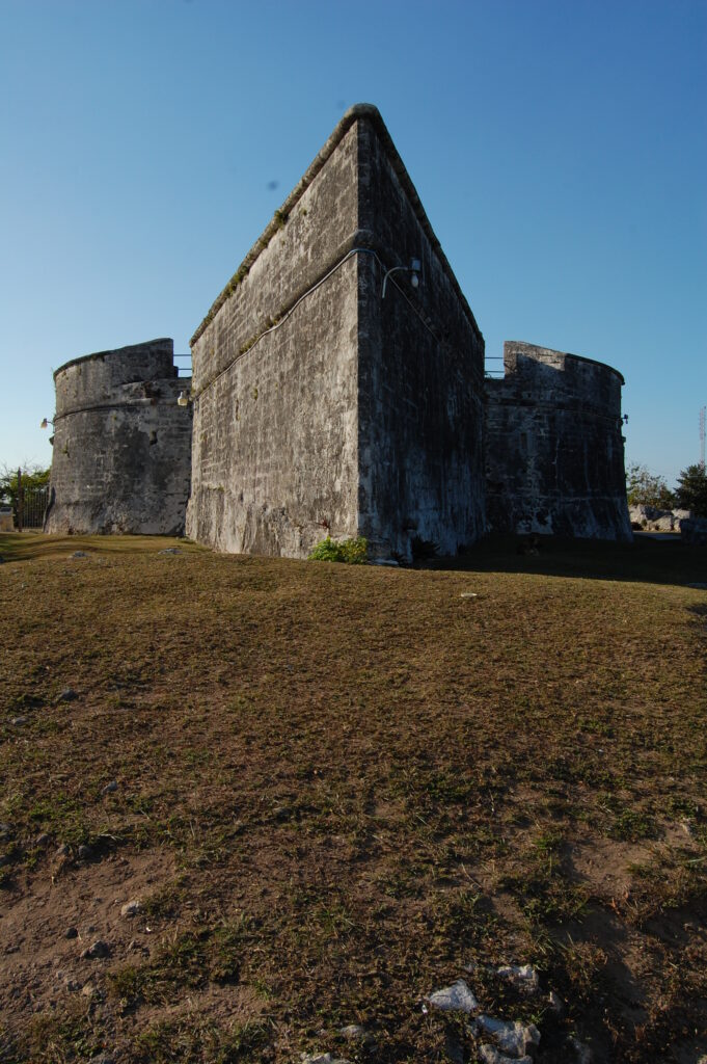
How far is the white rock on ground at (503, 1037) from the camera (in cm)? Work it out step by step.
Edges: (476, 1025), (540, 1038)
Real size ≈ 19.0 cm
Size in the image = √((540 - 476)² + (1038 - 1025)²) = 65 px
Focal length ≈ 680 px
Distance = focal length · real size / size in the image = 680 · 19.0 / 65 = 198.8 cm
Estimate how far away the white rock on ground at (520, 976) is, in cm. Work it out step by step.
Edges: (497, 968), (538, 987)
Real size ≈ 14.2 cm
Size in the image = √((538 - 497)² + (987 - 968)²) = 45 px
Distance = focal length · real size / size in the image = 680 · 14.2 / 45 = 214.6 cm
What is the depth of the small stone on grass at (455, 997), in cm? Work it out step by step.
Edges: (427, 999), (475, 999)
Real size ≈ 14.4 cm
Size in the image = 475 - 427 = 48 px
Distance = focal length · real size / size in the image = 680 · 14.4 / 48 = 204.0 cm
